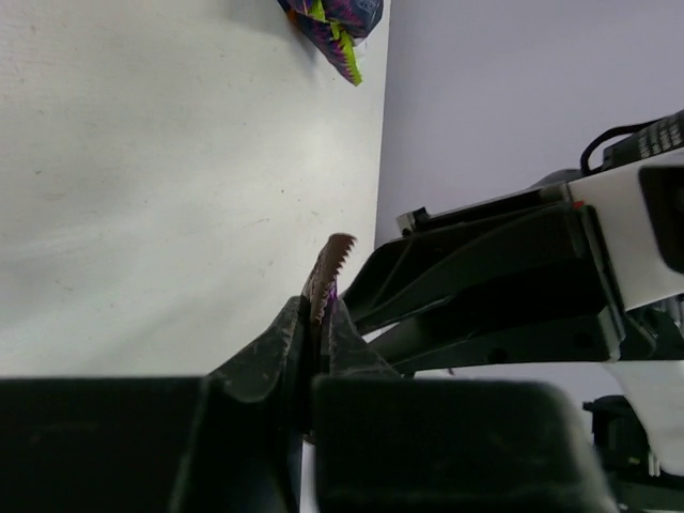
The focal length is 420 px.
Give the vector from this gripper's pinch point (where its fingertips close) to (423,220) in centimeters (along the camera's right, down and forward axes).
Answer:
(5.3, -3.8, 7.3)

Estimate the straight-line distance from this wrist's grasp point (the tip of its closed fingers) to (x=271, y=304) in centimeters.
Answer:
31.9

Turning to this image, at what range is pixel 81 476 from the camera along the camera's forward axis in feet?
0.10

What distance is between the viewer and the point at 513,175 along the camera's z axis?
2.222 feet

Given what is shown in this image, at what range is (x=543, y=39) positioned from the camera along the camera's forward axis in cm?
60.6

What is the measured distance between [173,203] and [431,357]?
21.9cm

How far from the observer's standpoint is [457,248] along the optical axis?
19.2 cm

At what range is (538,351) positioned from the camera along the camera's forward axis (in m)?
0.18

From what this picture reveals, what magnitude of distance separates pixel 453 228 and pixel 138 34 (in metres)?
0.22

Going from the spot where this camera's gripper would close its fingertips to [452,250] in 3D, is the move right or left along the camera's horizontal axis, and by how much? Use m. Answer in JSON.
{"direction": "right", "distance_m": 0.060}

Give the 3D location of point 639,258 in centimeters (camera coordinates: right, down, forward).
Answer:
(12.0, -0.1, 16.3)

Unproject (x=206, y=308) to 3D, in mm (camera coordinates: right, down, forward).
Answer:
(-110, 41, 361)

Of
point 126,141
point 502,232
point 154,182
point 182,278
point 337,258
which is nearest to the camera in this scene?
point 337,258

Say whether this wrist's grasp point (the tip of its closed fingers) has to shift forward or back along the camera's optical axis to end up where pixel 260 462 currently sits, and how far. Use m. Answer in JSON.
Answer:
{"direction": "back", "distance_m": 0.093}

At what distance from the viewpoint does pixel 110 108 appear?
0.814ft

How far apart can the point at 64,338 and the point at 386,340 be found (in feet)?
0.63

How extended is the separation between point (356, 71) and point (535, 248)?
12.83 inches

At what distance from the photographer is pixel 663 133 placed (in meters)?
0.20

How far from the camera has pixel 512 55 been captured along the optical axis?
24.70 inches

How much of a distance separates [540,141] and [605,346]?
22.50 inches

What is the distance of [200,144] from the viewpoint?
0.32m

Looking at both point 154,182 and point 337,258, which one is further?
point 154,182

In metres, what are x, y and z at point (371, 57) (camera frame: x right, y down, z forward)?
(0.053, -0.289, 0.593)

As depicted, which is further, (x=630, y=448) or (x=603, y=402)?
(x=603, y=402)

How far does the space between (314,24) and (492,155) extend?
0.41m

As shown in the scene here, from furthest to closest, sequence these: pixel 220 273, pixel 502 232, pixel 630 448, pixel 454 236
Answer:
pixel 630 448 → pixel 220 273 → pixel 454 236 → pixel 502 232

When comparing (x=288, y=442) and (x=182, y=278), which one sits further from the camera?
(x=182, y=278)
